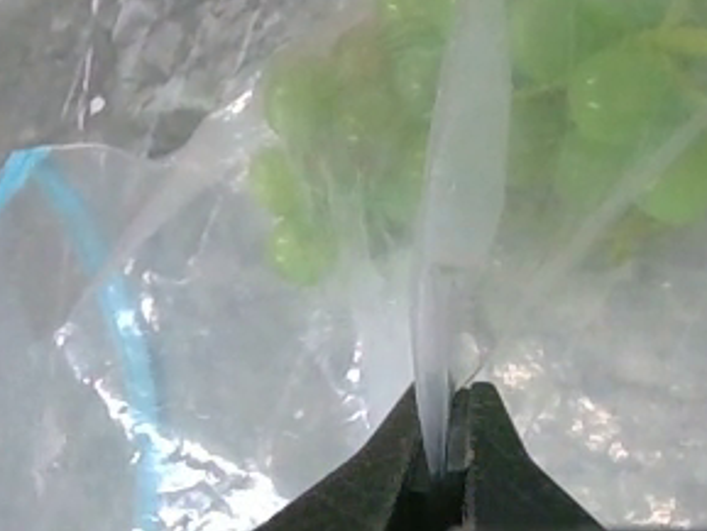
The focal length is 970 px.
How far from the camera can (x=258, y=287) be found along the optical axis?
1.012 ft

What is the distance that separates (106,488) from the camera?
35.1 cm

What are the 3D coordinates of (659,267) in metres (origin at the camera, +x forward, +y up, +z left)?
(0.204, -0.001, -0.067)

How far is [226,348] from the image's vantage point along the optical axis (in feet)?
1.06

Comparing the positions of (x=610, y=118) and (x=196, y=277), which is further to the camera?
(x=196, y=277)

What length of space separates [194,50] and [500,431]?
235mm

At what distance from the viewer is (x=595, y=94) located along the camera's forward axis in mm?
198

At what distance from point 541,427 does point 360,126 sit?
0.10m

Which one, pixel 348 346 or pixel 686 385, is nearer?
pixel 686 385

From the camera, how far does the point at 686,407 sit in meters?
0.20

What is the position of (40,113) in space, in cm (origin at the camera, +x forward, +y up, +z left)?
(39.1, 5.8, 11.9)

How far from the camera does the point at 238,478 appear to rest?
1.002 feet

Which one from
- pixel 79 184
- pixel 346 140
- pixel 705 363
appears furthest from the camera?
pixel 79 184

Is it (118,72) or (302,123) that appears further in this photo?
(118,72)

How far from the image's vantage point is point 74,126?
0.37 meters

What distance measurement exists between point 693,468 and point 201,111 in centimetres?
19.5

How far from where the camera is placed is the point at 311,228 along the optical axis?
0.931ft

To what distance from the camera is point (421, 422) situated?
12.7 centimetres

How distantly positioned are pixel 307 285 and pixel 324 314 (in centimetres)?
1.1

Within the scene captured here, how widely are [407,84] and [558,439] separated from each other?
98 millimetres

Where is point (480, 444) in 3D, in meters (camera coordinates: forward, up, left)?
(0.113, -0.021, -0.015)

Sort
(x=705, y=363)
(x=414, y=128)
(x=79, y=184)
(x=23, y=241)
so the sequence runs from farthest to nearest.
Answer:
(x=23, y=241) → (x=79, y=184) → (x=414, y=128) → (x=705, y=363)
